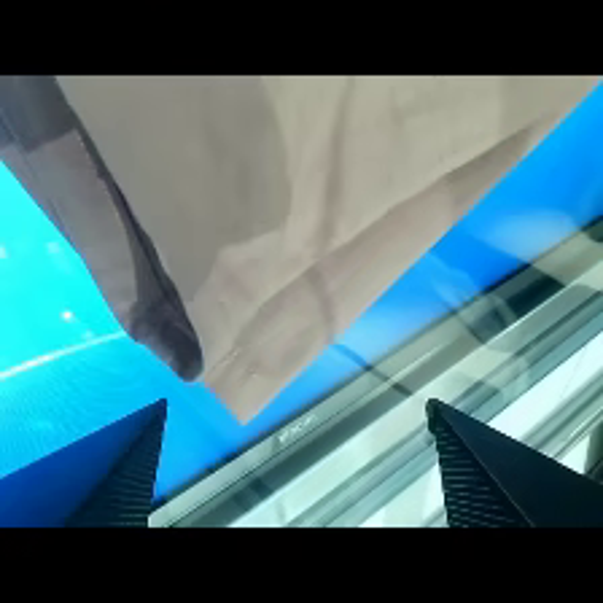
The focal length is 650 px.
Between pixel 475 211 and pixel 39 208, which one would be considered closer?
pixel 39 208

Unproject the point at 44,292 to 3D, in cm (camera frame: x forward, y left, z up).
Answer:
(18.9, 6.9, 0.6)

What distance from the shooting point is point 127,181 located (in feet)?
0.616

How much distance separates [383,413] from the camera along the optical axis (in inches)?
12.74

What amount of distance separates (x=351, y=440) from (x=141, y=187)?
0.177 m

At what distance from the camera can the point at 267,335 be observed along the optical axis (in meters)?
0.245

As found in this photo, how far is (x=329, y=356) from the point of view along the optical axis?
0.925 ft

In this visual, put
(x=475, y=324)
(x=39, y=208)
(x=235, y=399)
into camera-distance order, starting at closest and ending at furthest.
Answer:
(x=39, y=208)
(x=235, y=399)
(x=475, y=324)

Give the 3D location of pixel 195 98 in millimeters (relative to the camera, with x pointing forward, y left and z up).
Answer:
(189, 25, 63)

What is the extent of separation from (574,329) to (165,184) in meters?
0.322

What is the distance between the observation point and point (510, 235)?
1.085 ft

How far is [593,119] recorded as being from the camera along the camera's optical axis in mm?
335

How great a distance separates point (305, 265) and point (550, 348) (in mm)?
237

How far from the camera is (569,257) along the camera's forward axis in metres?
0.377

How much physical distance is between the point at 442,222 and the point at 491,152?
38 mm

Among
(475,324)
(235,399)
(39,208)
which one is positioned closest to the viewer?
(39,208)

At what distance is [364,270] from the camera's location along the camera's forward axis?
0.866 feet

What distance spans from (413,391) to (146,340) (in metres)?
0.165

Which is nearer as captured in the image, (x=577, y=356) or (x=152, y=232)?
(x=152, y=232)

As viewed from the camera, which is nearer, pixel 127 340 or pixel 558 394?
pixel 127 340

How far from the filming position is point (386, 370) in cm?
31.1

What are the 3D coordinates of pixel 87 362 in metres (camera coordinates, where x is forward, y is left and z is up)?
(0.207, 0.062, -0.016)

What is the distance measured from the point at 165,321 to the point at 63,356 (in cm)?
3.5
